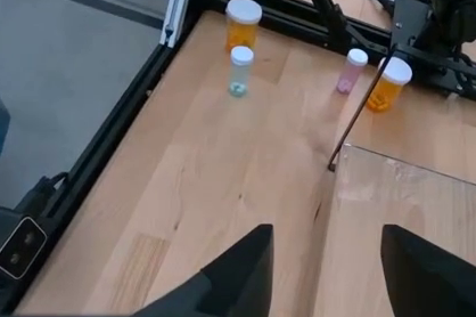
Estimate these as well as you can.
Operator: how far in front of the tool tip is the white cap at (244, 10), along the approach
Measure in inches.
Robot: 16.9
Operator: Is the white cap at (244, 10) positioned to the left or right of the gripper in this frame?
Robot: left
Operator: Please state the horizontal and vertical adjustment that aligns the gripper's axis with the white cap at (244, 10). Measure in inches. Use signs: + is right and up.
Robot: [-2.9, 3.8]
